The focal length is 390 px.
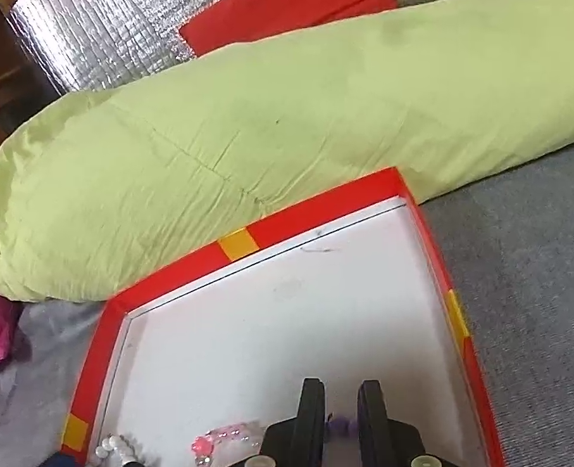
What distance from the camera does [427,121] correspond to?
0.226m

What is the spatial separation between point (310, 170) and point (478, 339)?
155 mm

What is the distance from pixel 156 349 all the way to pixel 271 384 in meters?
0.121

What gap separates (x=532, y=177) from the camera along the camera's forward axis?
21.7cm

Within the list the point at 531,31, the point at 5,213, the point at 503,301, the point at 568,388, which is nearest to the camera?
the point at 568,388

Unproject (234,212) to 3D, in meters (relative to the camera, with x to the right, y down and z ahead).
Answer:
(-0.039, -0.016, 0.284)

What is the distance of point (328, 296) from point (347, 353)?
0.043 meters

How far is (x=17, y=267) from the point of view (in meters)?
0.336

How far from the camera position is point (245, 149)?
267mm

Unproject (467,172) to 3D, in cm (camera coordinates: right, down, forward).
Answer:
(11.5, -4.2, 23.1)

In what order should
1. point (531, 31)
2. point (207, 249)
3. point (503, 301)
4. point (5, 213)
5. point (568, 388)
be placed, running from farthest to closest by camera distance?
point (5, 213), point (207, 249), point (531, 31), point (503, 301), point (568, 388)

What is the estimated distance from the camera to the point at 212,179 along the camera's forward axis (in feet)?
0.909

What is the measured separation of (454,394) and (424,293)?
5.9 cm

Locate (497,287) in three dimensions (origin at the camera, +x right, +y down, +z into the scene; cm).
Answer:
(10.4, 2.5, 17.3)

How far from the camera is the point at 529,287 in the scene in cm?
16.2

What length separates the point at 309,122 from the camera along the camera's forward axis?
252 mm

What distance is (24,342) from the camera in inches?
18.74

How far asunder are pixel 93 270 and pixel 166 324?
0.102 meters

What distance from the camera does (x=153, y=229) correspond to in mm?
300

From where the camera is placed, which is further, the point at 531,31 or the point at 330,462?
the point at 531,31

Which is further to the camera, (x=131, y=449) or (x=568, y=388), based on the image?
(x=131, y=449)

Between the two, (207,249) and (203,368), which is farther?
(207,249)

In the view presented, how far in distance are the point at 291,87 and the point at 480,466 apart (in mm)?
245
